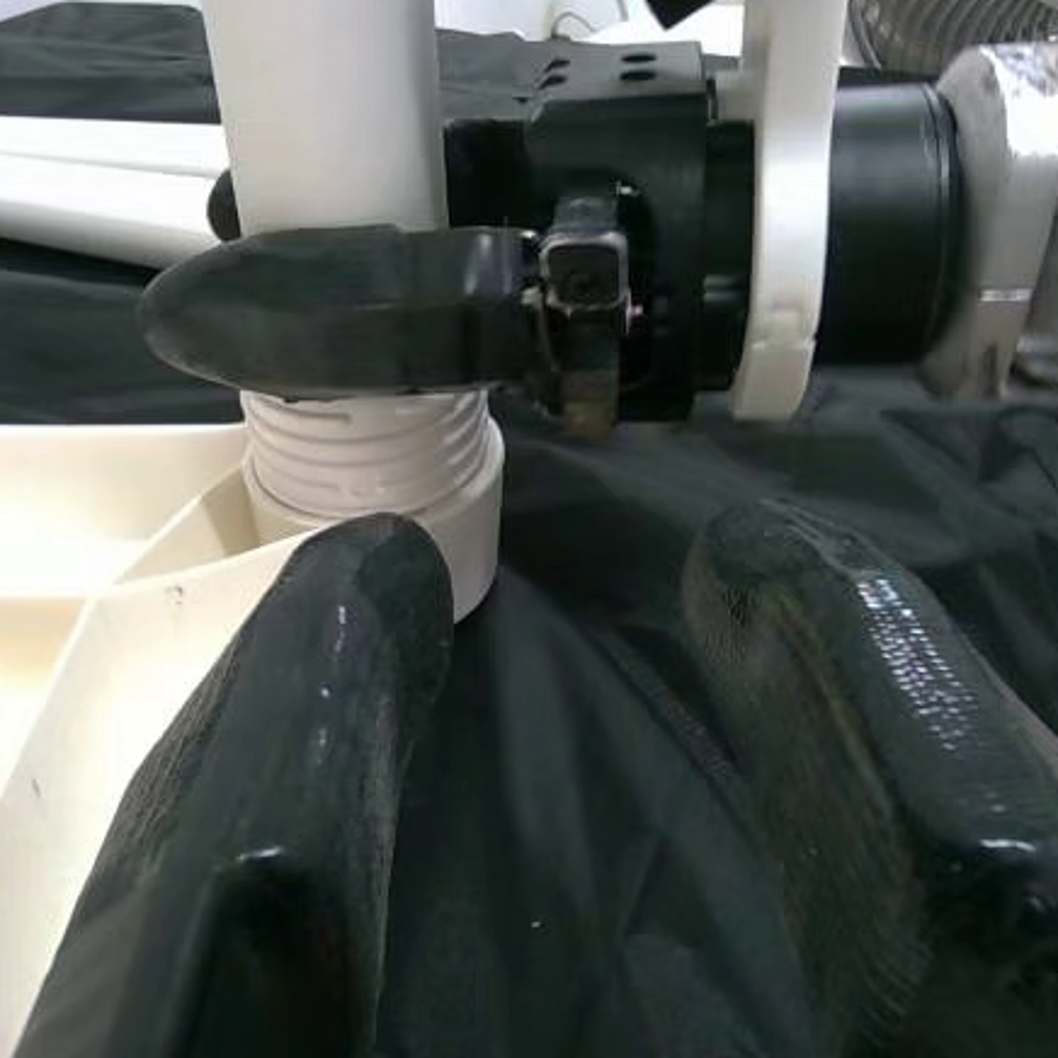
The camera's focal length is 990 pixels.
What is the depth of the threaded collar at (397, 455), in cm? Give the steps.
True size ~ 4.3 cm
Opposite edges: (249, 457), (487, 455)
Apparent size = sqrt((487 - 249)**2 + (457 - 455)**2) = 238 px
Depth = focal length * true size / apparent size = 990 * 4.3 / 238 = 17.9 cm
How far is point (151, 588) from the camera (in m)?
0.167
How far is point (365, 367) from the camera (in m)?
0.139
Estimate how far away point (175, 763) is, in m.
0.065
